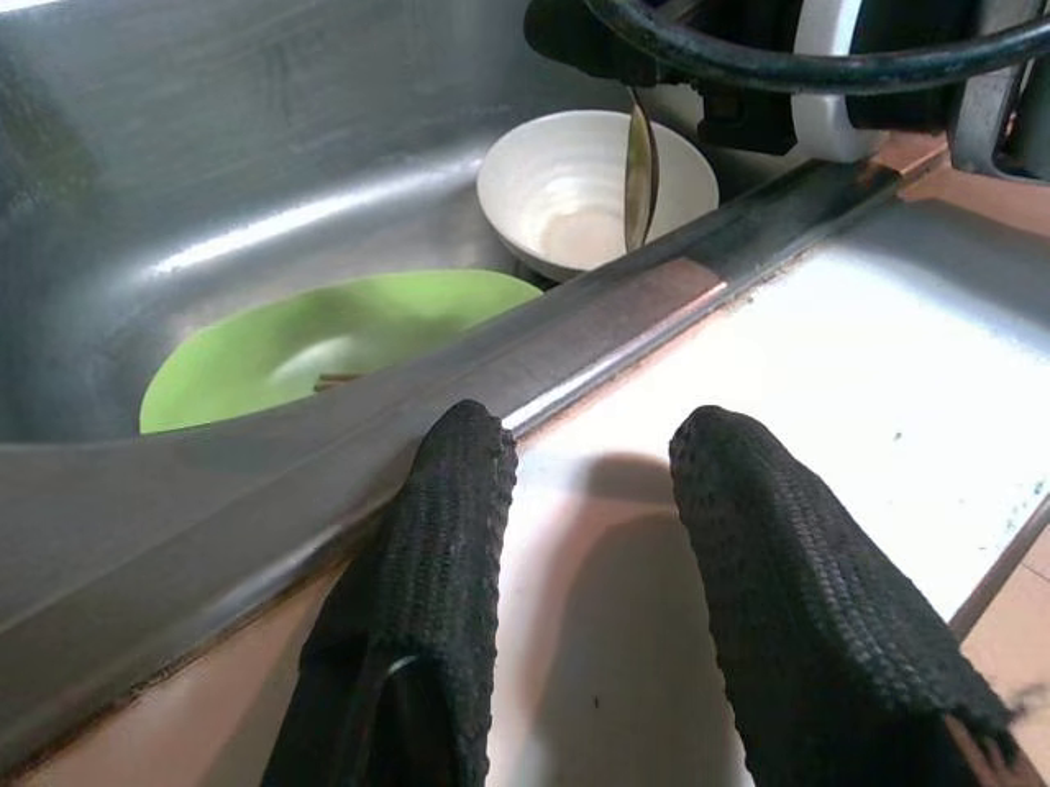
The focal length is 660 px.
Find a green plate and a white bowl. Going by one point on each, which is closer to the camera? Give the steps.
Green plate: at (260, 359), depth ≈ 35.8 cm
White bowl: at (552, 176), depth ≈ 45.7 cm
Depths: 35.8 < 45.7
Closer: green plate
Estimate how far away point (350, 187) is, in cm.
47.7
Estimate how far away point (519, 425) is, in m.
0.121
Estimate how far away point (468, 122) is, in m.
0.500
